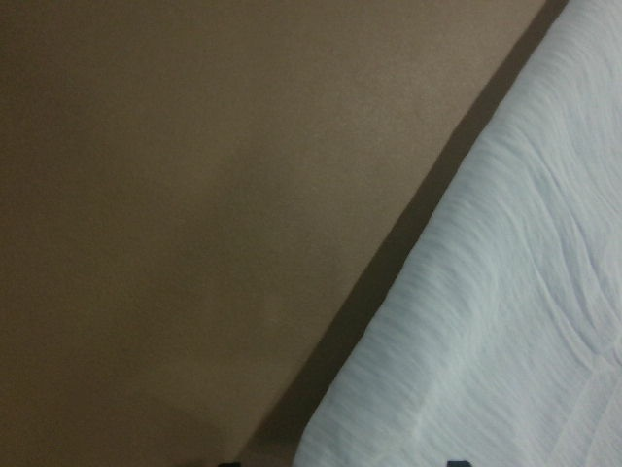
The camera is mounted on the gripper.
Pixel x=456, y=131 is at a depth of 19.4 centimetres.
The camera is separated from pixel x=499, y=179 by 19.3 centimetres.
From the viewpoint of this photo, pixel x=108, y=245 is 12.9 centimetres away.
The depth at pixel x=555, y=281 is 22.4 centimetres.
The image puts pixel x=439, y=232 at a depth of 18.1 centimetres.
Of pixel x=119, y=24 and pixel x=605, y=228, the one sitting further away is pixel x=605, y=228.
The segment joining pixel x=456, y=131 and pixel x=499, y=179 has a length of 2.7 centimetres.
